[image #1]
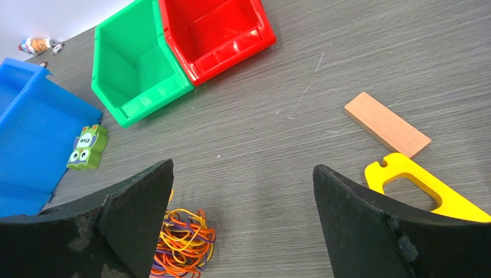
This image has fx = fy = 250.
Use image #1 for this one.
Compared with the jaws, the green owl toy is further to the left in the image.
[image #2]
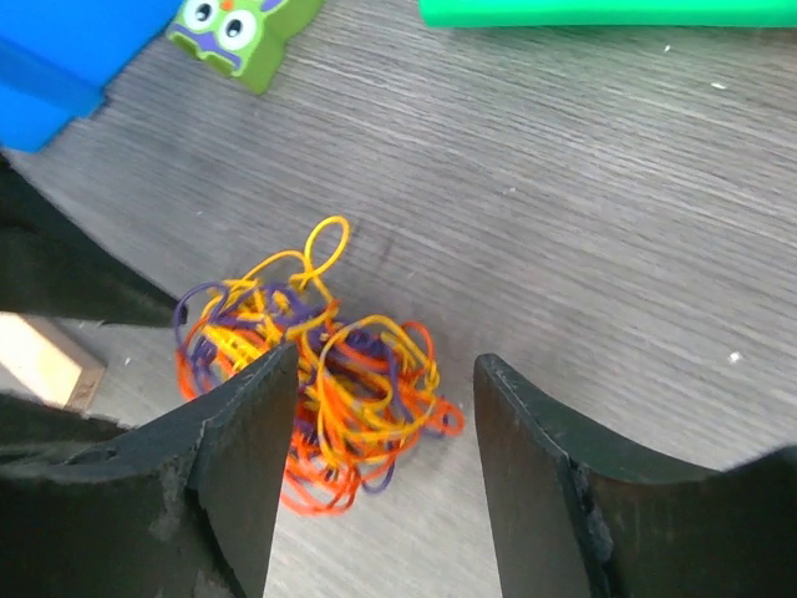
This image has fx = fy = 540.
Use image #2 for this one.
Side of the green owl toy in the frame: left.
